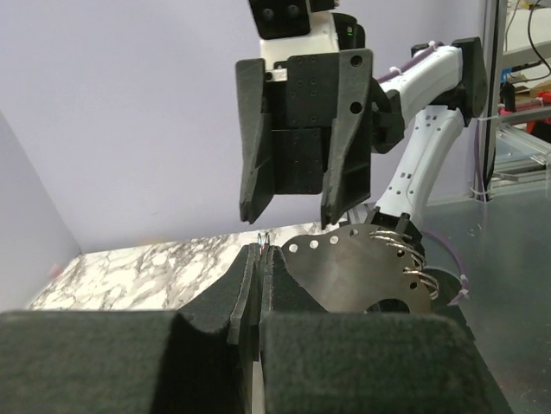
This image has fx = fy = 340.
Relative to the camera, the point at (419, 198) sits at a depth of 487 millimetres.
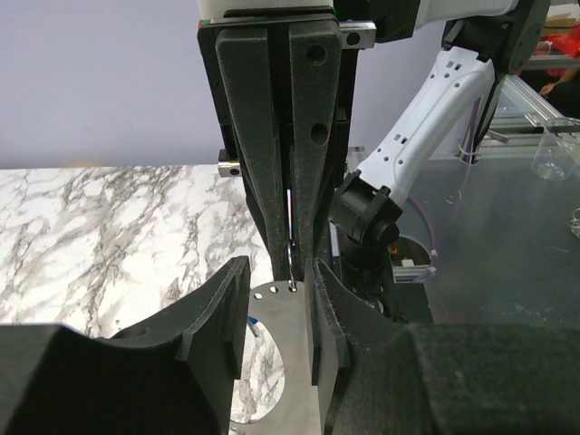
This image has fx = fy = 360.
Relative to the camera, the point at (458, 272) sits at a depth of 529 millimetres.
